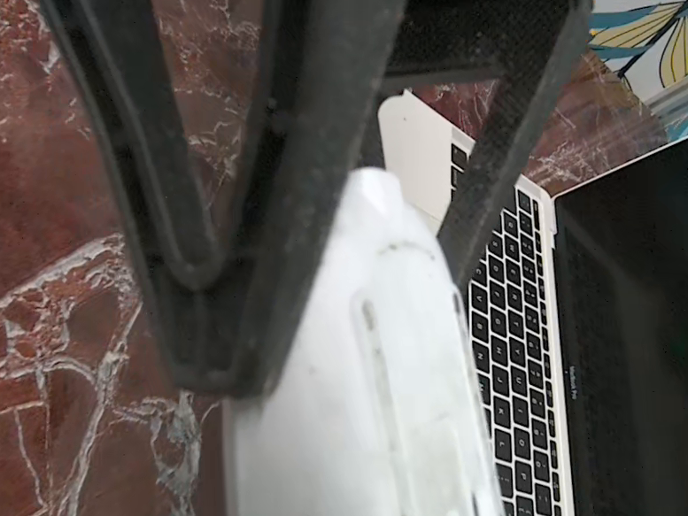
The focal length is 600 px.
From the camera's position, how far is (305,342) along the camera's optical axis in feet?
0.251

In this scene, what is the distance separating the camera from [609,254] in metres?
0.430

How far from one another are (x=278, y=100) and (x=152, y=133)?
2.2 cm

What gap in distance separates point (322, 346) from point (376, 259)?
0.61 inches

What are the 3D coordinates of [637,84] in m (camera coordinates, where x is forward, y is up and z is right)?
(0.820, 0.229, 0.417)

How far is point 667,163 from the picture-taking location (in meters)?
0.420

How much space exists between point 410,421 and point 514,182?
0.061 meters

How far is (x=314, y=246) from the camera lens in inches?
2.81

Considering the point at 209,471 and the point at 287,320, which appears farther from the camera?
the point at 209,471

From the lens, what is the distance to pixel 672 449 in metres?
0.348

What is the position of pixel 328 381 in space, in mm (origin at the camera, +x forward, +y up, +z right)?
(76, -15, -2)

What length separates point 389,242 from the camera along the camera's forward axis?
9.0cm

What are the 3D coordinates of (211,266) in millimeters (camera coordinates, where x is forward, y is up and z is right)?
(73, -1, -16)

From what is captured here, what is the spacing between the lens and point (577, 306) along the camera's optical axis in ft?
1.426

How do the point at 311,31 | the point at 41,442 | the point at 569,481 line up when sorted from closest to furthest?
the point at 311,31
the point at 41,442
the point at 569,481

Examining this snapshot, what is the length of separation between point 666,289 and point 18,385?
37.2 cm

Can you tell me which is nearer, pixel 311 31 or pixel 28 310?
pixel 311 31

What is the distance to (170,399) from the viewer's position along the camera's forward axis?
9.94 inches

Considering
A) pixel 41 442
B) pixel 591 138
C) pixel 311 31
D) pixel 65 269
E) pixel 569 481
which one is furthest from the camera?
pixel 591 138

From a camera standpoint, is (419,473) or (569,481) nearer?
(419,473)

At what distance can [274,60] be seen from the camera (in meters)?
0.064

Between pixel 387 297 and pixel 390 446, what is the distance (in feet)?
0.064

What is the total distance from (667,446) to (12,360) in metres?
0.349
